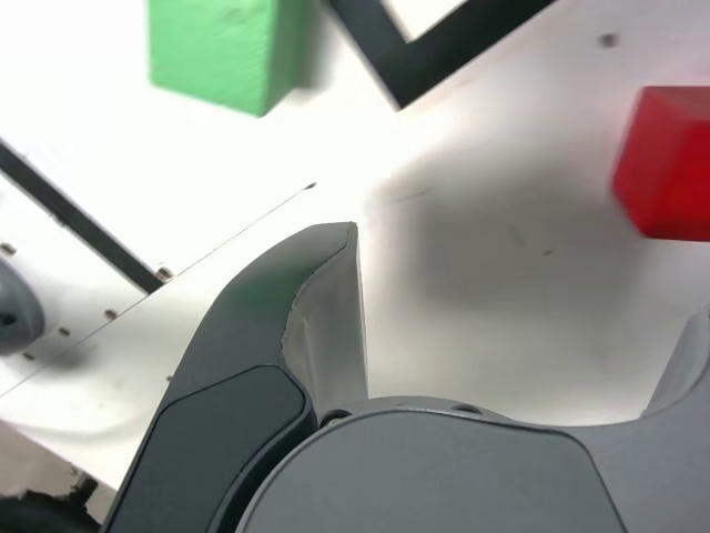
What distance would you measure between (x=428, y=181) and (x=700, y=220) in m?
0.097

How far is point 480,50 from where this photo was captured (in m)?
0.157

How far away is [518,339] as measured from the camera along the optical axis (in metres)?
0.235

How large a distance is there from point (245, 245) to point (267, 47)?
11.8 centimetres

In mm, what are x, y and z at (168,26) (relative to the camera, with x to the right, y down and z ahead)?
(-56, -74, 132)

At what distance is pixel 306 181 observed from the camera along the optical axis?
0.658 ft

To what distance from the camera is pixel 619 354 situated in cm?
23.0

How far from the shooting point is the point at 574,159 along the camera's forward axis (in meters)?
0.174

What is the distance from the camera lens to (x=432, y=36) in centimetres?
15.7

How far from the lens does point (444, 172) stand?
18.7 centimetres

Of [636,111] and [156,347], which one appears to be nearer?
[636,111]

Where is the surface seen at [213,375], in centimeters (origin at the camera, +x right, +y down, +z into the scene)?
(-2.4, 1.9, 7.4)

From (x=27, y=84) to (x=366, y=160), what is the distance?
15.9 centimetres

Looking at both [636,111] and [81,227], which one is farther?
[81,227]

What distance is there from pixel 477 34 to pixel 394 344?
0.539ft

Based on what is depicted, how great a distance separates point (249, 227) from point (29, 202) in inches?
5.05

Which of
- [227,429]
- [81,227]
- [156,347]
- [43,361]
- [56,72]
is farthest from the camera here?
[43,361]

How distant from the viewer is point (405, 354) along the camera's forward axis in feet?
0.847

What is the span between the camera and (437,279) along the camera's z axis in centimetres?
22.1

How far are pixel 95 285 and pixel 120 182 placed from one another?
0.085 m

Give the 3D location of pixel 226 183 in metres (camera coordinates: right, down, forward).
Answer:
(-0.060, -0.040, 0.209)

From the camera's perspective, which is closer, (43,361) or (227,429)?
(227,429)

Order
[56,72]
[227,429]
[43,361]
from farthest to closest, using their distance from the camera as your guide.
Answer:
[43,361] → [56,72] → [227,429]
